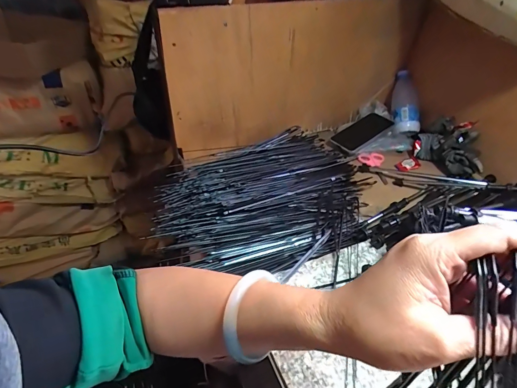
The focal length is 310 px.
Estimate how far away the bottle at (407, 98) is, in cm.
78.8
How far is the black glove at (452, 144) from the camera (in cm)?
68.5
